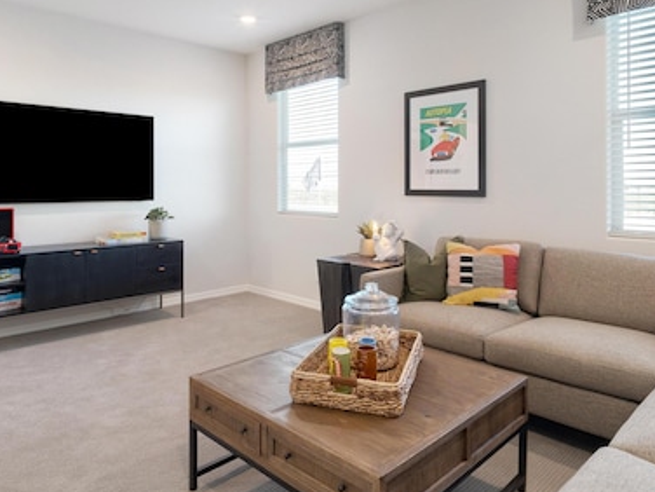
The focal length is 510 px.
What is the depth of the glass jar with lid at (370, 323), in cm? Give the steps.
Endpoints: (377, 283), (377, 370)
Real span: about 35.0 cm
Span in pixels = 370 - 283 = 87 px
Depth = focal length * real span / span in pixels = 510 * 35.0 / 87 = 205.2 cm
